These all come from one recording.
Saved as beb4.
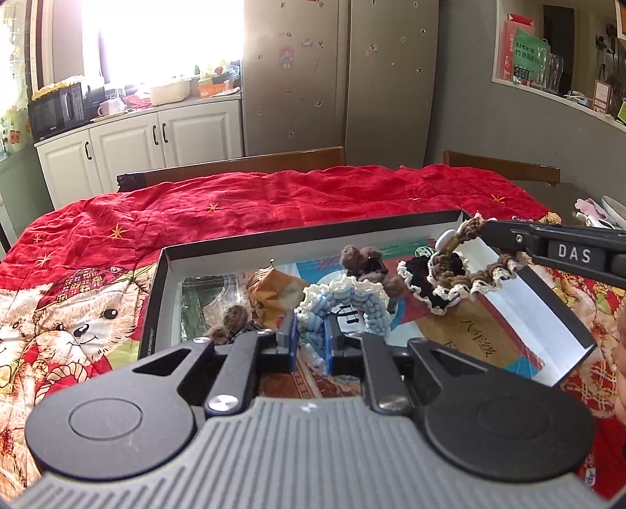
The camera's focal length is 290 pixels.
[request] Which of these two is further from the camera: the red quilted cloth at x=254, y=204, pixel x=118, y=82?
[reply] pixel x=118, y=82
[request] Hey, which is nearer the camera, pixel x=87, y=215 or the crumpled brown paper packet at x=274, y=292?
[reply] the crumpled brown paper packet at x=274, y=292
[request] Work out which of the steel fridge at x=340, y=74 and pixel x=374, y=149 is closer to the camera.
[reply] the steel fridge at x=340, y=74
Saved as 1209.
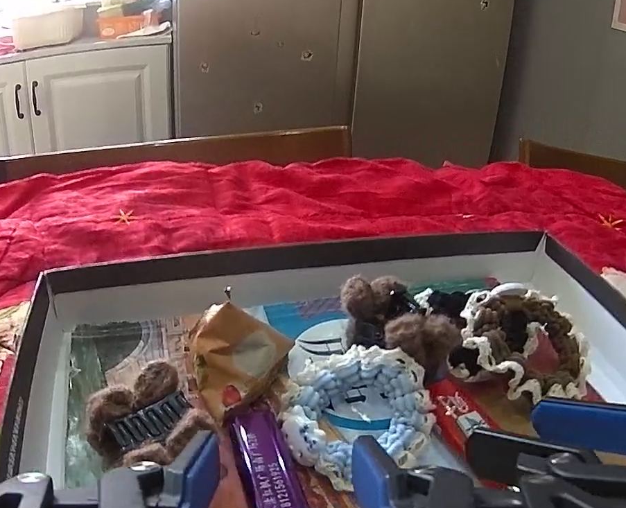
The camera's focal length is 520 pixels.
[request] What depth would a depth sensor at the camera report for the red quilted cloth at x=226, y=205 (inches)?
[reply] around 16.1 inches
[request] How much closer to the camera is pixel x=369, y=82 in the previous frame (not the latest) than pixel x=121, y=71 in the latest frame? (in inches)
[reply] 12.5 inches
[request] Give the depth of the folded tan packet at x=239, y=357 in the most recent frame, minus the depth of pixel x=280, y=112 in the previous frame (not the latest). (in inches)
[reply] -36.4 inches
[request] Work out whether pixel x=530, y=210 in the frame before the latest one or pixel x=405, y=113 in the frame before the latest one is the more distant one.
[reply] pixel x=405, y=113 in the frame before the latest one
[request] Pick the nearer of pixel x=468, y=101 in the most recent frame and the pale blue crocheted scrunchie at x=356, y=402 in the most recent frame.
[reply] the pale blue crocheted scrunchie at x=356, y=402 in the most recent frame
